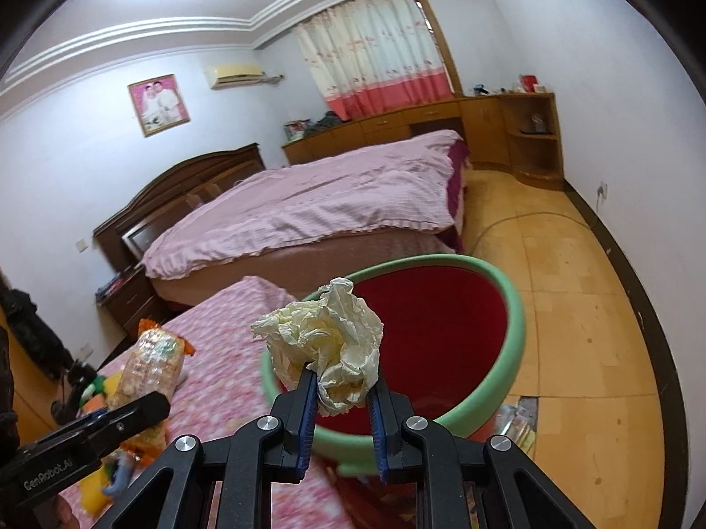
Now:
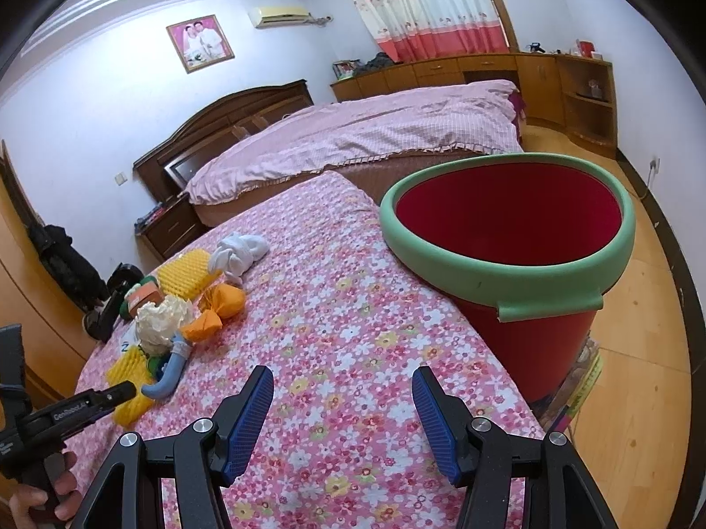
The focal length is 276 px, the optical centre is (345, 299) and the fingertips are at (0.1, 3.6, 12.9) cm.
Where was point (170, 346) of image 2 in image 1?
[117, 459]
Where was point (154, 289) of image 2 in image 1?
[102, 401]
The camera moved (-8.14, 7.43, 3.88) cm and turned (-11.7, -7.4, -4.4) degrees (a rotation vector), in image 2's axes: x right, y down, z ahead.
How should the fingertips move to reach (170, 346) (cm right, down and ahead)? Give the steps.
Match in image 1: (117, 459)
Lens distortion: too large to triangulate
Estimated depth ≈ 21.7 cm
Right of the camera ≈ -16.3 cm
Down from the camera ≈ 4.3 cm
From the fingertips = (right, down, depth) - fingertips = (-16.3, 4.3, 21.7) - (0.1, 3.6, 12.9) = (-16.4, 0.7, 8.8) cm
Between the fingers? no
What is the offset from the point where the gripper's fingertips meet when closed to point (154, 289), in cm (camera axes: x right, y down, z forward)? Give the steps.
Match in image 1: (102, 401)
Lens distortion: too large to triangulate
Estimated depth ≈ 26.2 cm
Right of the camera ≈ -21.9 cm
Down from the camera ≈ -1.2 cm
From the fingertips = (right, down, depth) - fingertips = (-21.9, -1.2, 26.2) - (0.1, 3.6, 12.9) = (-22.0, -4.8, 13.3) cm
Between the fingers? no
